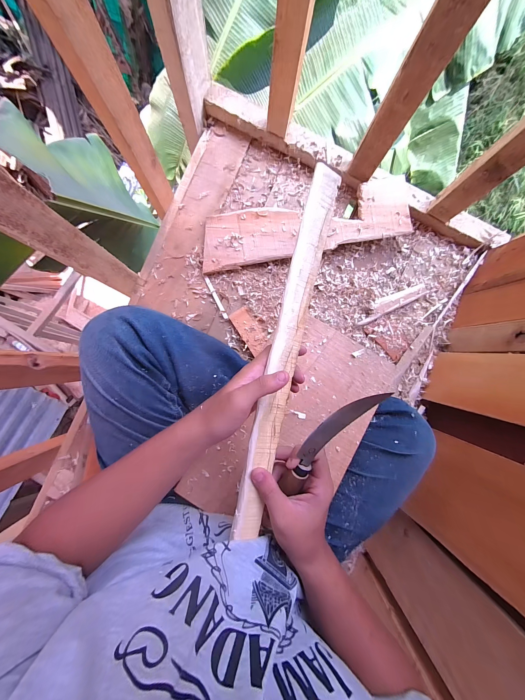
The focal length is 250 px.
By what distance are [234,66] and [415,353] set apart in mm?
1294

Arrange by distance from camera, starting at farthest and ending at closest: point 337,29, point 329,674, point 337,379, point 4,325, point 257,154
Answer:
point 4,325 → point 337,29 → point 257,154 → point 337,379 → point 329,674

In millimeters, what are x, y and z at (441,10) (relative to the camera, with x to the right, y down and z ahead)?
(211, -401, 293)

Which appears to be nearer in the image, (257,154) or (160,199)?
(160,199)

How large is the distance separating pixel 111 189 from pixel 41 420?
3.914 feet

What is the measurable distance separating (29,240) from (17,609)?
1.176 ft

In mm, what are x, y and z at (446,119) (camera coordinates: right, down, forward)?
(851, -1066, 1148)

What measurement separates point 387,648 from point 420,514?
0.22 m

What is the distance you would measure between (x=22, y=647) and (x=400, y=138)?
8.411 feet

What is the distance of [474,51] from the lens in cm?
97.8

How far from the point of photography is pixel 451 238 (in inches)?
22.99

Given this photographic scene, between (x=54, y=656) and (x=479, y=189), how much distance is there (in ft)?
2.58

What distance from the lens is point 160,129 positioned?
124.2cm

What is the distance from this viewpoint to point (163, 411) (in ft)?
1.10

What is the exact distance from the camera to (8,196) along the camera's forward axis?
26.3 centimetres

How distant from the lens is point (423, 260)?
0.59 m

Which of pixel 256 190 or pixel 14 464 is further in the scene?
pixel 256 190

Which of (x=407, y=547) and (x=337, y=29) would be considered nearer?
(x=407, y=547)

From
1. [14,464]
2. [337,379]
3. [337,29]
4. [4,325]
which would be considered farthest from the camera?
[4,325]

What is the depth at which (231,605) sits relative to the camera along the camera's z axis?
21.1cm

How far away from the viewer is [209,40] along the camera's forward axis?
1015 mm

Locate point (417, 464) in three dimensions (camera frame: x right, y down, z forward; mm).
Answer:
(245, 181, 391)

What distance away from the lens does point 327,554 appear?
0.873ft
